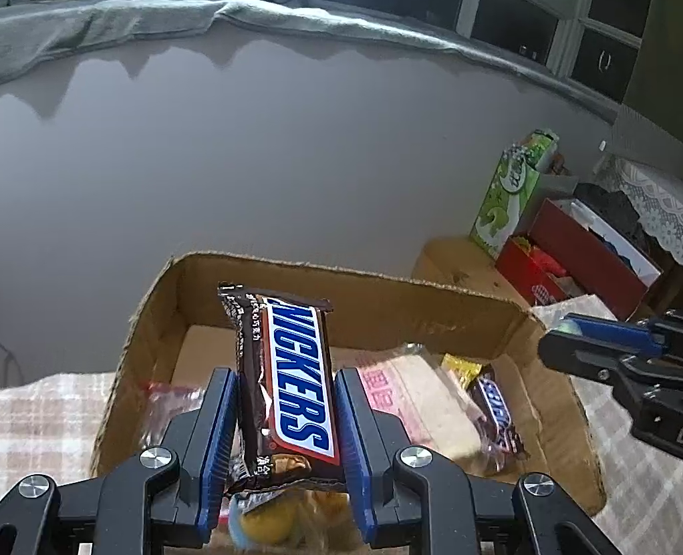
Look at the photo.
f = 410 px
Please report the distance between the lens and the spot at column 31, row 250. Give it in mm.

about 520mm

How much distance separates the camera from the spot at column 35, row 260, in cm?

about 53.4cm

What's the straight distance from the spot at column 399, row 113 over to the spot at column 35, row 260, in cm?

about 67.2cm

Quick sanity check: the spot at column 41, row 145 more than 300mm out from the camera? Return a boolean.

true

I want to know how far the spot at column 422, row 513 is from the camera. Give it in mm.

about 68mm

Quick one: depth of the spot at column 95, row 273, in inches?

about 23.8in

